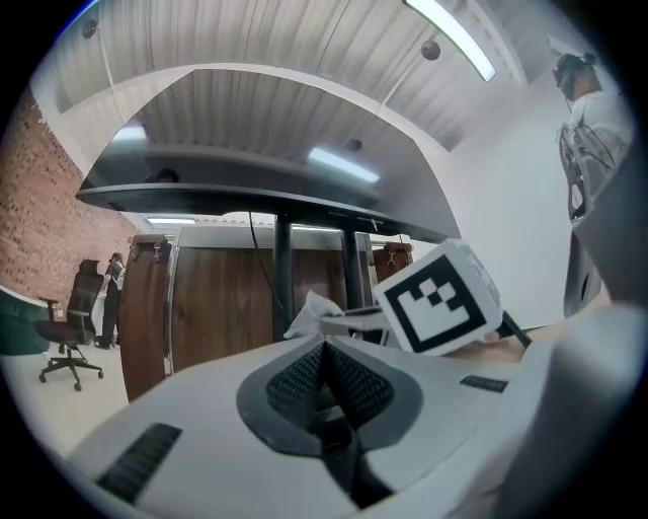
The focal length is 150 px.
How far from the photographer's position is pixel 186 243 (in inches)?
17.65

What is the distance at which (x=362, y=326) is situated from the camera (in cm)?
14.1

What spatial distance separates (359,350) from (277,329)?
0.963 feet

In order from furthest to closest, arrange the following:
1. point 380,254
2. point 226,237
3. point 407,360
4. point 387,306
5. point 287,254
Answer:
1. point 380,254
2. point 226,237
3. point 287,254
4. point 387,306
5. point 407,360

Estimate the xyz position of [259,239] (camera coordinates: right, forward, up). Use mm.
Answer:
(-228, 527, 69)

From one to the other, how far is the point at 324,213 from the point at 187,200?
270 mm

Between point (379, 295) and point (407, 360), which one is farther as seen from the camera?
point (379, 295)

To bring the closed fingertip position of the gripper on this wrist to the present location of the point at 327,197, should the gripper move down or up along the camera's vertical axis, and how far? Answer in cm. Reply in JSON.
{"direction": "up", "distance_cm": 18.4}

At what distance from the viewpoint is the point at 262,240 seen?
1.735 feet

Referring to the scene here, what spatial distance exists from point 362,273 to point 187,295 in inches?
25.40

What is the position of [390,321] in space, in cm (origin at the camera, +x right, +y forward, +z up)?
(5.1, 10.4, -4.7)

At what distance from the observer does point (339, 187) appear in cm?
33.4

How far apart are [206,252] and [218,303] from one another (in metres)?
0.18

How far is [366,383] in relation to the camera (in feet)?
0.21

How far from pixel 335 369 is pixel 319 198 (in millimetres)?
289

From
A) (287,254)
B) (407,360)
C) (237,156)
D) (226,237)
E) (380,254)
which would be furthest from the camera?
(380,254)

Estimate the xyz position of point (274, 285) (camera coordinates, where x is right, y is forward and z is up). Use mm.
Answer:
(-116, 359, -65)

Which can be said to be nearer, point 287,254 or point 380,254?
point 287,254

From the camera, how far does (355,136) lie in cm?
43.6

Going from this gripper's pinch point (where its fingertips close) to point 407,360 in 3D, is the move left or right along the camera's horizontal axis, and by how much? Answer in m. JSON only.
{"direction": "right", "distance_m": 0.036}

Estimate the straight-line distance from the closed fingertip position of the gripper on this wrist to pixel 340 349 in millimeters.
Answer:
23

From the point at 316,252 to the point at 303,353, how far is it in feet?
1.64

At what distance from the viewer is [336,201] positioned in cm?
31.7

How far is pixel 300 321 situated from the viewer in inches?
9.21

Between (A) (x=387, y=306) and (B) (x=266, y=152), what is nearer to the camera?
(A) (x=387, y=306)

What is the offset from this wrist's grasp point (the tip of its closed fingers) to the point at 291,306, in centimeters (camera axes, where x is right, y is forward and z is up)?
(-8.4, 24.4, -6.2)

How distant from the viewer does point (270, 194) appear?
0.846 ft
